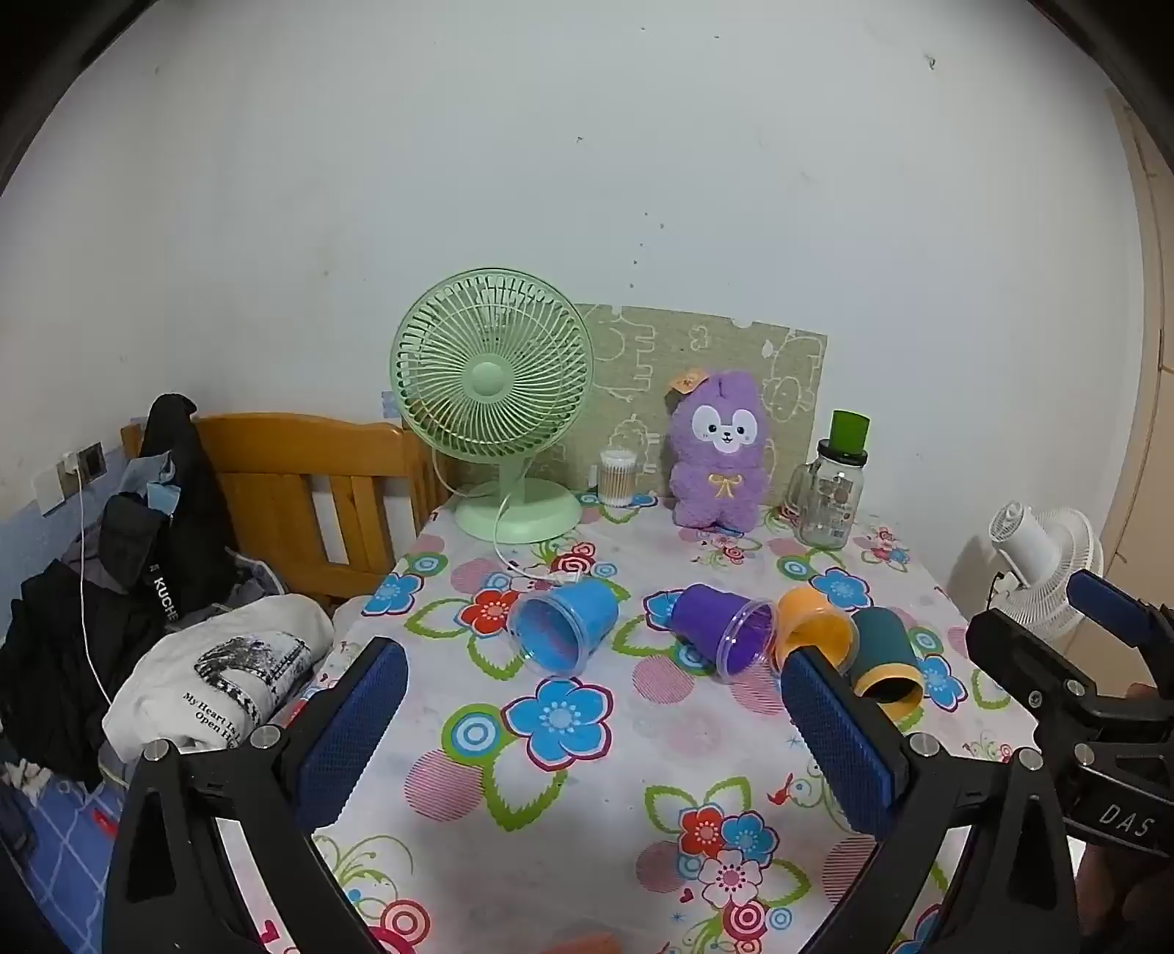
If the image were displayed upside down on a monitor, which of the purple cup at (727, 627) or the cotton-swab jar at (617, 461) would a viewer see further up the screen?
The purple cup

If the camera's view of one object were obstructed by the other after lining them up, which would be doing the obstructing, the cotton-swab jar at (617, 461) or the purple cup at (727, 627)?
The purple cup

The orange cup at (805, 617) sits toward which compass direction, west or east, if this photo was taken with the camera level and looking south?
West

In the camera's image, would moving the green desk fan at (491, 356) straight to the left head it toward the orange cup at (805, 617)?
No

If you scatter-plot the objects' pixel coordinates on matplotlib's default y-up axes without inverting them, which of the purple cup at (727, 627) or the green desk fan at (491, 356) is plotted lower?
The green desk fan

When grasped by the same hand, would the purple plush toy at (719, 481) stick out further from the fingers than the purple cup at (727, 627)?
Yes

